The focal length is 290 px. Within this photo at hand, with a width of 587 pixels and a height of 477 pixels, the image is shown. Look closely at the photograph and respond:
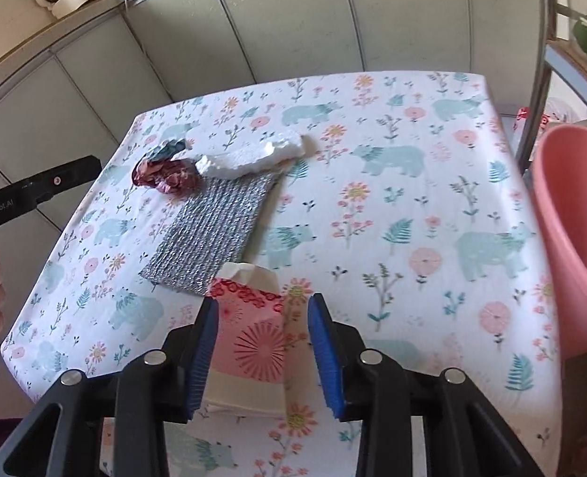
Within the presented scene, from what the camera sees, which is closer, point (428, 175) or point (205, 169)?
point (428, 175)

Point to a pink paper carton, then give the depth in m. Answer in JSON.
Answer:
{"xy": [256, 341], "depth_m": 0.134}

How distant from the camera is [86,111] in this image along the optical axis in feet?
2.10

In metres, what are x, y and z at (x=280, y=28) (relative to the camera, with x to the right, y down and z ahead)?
(-0.022, -0.677, 0.757)

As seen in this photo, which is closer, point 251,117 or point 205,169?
point 205,169

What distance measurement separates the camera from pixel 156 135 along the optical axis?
1.203 feet

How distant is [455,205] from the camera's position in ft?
0.63

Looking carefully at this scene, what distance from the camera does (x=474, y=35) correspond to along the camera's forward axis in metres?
0.63

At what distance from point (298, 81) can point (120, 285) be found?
1.001ft

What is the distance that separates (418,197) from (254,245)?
0.13 m

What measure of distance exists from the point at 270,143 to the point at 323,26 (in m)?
0.77

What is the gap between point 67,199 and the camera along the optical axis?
60.6cm

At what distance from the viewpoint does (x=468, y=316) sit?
5.79 inches

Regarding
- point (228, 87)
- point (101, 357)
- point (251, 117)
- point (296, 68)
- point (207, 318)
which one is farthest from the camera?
point (228, 87)

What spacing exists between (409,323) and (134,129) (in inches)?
18.03

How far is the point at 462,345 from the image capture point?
0.455 feet

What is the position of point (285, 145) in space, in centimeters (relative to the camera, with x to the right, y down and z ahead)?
(-0.6, -8.3, 25.0)

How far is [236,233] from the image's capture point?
8.61 inches
